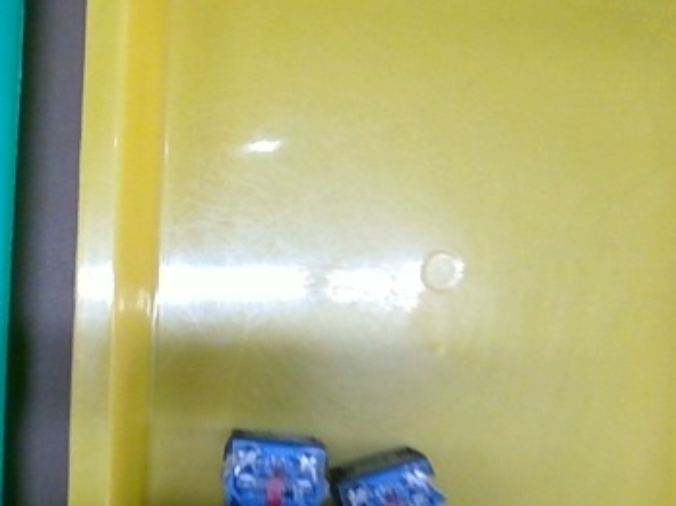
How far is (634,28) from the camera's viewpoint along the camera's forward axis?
0.31 m

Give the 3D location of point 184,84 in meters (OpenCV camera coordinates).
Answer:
(-0.058, -0.062, 0.284)

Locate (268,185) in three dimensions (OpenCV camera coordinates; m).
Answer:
(-0.027, -0.025, 0.286)

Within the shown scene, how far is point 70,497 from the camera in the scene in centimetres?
23.9

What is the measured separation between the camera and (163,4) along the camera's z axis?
28.3 cm

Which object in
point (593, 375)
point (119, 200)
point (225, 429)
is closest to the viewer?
point (119, 200)

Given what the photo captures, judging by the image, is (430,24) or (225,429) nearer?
(225,429)

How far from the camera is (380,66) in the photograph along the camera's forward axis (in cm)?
29.6

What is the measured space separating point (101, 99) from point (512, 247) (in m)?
0.16

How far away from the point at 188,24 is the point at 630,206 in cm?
18.3

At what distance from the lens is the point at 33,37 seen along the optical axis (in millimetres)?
278

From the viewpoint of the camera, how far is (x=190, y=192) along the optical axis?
0.923 feet

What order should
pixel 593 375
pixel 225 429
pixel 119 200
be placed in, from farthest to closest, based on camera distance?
pixel 593 375 → pixel 225 429 → pixel 119 200

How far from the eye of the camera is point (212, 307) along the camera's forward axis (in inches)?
10.98

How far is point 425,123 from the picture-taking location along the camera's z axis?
296mm

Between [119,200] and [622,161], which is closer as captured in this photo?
[119,200]

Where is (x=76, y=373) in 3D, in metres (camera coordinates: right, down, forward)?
(-0.088, 0.040, 0.243)

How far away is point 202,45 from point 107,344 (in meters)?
0.12

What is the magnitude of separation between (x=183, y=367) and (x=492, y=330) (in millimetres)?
119

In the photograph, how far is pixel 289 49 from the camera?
0.29 m

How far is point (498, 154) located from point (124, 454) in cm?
17.9

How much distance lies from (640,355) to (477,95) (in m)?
0.12
